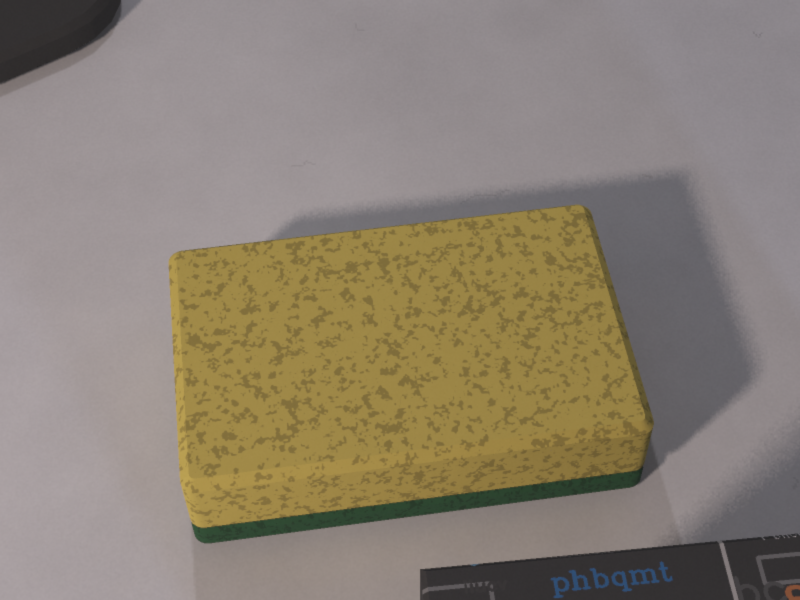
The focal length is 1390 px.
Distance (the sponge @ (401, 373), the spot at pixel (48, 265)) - 102 mm
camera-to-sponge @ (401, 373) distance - 288 mm
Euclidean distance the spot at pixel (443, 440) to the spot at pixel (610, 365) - 39 mm
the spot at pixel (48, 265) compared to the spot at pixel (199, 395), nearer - the spot at pixel (199, 395)
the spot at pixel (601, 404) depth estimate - 283 mm
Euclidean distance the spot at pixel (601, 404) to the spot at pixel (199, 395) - 82 mm
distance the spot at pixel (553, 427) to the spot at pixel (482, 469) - 17 mm
